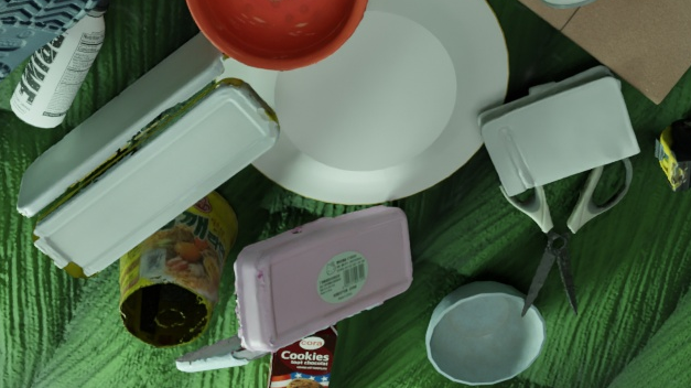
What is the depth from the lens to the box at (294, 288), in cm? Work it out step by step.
Edge pixels: (176, 361), (411, 257)
Actual span parallel to the image plane ≈ 20.1 cm
Span in pixels = √((411 - 176)² + (361 - 257)²) = 257 px
Focal length ≈ 1010 px
Depth = focal length × actual span / span in pixels = 1010 × 20.1 / 257 = 79.0 cm
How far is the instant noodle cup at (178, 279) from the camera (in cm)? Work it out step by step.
Edge pixels: (190, 207), (189, 342)
Actual span parallel to the image plane ≈ 10.6 cm
Span in pixels = √((190 - 189)² + (342 - 207)²) = 135 px
Depth = focal length × actual span / span in pixels = 1010 × 10.6 / 135 = 79.3 cm
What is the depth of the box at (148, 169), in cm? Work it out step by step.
Edge pixels: (37, 249), (249, 86)
Actual span parallel to the image plane ≈ 20.1 cm
Span in pixels = √((249 - 37)² + (249 - 86)²) = 267 px
Depth = focal length × actual span / span in pixels = 1010 × 20.1 / 267 = 76.0 cm
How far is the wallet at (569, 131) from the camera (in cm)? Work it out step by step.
Edge pixels: (488, 153), (626, 106)
Actual span parallel to the image plane ≈ 11.6 cm
Span in pixels = √((626 - 488)² + (153 - 106)²) = 146 px
Depth = focal length × actual span / span in pixels = 1010 × 11.6 / 146 = 80.2 cm
